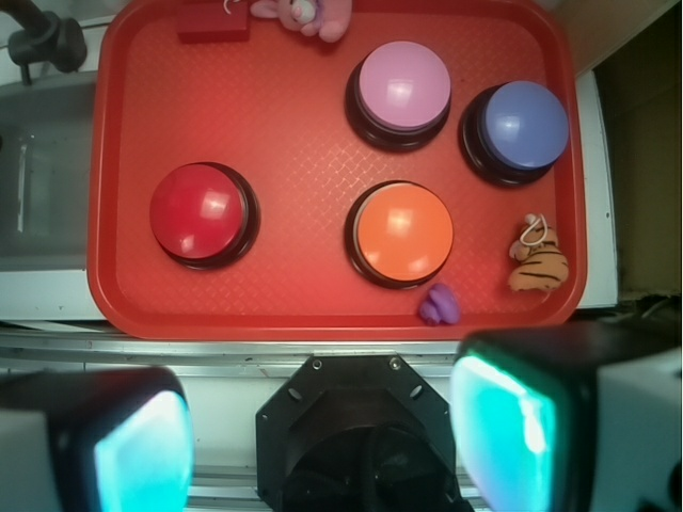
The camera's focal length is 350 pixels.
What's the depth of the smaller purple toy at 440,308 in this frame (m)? approximately 0.281 m
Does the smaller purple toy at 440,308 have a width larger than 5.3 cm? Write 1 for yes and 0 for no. 0
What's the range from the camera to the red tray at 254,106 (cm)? approximately 30.1 cm
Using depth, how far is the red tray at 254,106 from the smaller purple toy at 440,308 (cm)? approximately 23.2 cm
